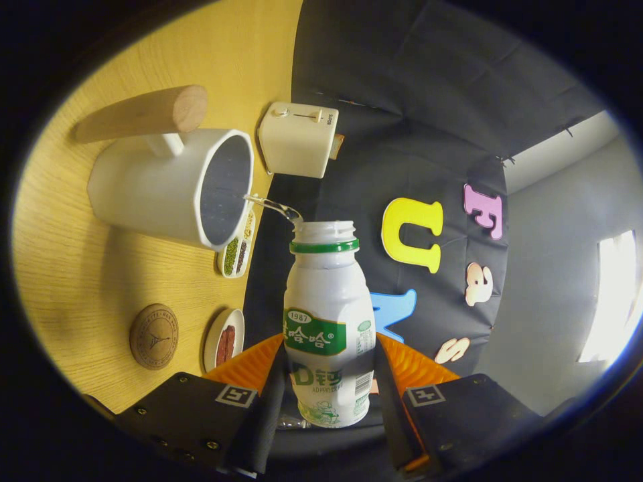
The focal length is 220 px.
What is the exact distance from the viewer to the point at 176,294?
0.240 metres

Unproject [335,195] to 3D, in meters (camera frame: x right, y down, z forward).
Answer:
(0.056, -0.212, 0.866)

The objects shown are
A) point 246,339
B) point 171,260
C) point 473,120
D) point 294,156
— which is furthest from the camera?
point 473,120

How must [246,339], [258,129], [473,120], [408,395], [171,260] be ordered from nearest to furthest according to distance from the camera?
[408,395]
[171,260]
[258,129]
[246,339]
[473,120]

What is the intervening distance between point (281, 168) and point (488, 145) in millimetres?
1323

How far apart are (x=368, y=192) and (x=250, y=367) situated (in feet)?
2.915

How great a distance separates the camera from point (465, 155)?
40.41 inches

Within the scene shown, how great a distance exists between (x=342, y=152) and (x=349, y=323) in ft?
3.122

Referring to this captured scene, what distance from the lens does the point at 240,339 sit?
1.467 feet

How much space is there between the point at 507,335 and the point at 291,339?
1729 mm

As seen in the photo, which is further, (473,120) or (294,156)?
(473,120)

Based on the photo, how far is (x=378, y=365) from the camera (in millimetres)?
105

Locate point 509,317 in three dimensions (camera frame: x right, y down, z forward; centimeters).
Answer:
(130.2, 60.1, 101.5)

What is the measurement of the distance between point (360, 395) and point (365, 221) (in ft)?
2.620

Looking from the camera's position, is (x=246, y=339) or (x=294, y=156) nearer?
(x=294, y=156)

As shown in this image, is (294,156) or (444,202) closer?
(294,156)

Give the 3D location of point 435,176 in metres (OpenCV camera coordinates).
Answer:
(0.575, -0.386, 0.969)

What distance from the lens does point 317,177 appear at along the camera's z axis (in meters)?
0.653

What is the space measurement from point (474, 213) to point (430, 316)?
678mm

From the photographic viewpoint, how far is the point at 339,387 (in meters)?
0.098

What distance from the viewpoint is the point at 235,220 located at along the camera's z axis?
150mm

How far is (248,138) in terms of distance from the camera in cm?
13.1

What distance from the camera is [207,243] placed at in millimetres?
108
